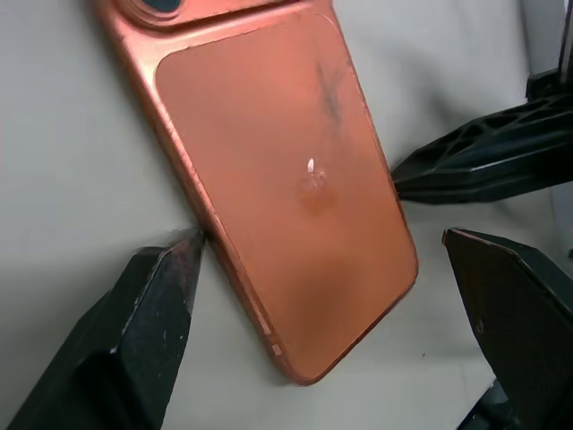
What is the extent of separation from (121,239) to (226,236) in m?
0.026

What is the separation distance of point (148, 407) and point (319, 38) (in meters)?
0.104

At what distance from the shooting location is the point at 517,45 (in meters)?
0.199

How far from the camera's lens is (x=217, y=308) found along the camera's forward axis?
9.8 centimetres

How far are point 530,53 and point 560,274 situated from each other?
0.657 feet

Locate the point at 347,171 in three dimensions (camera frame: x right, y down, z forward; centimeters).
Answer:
(2.0, -1.4, 11.4)

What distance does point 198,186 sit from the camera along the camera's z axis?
0.087 metres

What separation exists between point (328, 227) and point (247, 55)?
0.177 feet

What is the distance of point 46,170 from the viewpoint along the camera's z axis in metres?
0.078

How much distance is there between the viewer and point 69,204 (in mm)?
81

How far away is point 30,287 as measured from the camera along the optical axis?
77 mm

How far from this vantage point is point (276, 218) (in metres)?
0.099

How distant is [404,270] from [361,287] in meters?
0.022

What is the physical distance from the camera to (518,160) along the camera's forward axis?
0.119 m

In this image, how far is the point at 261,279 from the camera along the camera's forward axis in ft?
0.317

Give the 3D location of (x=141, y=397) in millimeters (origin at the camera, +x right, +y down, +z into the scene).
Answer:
(-25, 32, 61)

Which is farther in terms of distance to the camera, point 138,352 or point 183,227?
point 183,227

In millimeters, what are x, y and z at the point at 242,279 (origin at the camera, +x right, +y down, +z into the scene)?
(-12, 17, 94)

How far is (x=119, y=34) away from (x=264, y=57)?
0.120 feet

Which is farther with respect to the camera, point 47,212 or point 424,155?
point 424,155

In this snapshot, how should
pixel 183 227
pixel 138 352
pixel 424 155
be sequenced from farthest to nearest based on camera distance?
pixel 424 155 > pixel 183 227 > pixel 138 352

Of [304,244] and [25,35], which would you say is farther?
[304,244]

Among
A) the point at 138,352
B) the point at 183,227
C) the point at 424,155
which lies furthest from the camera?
the point at 424,155
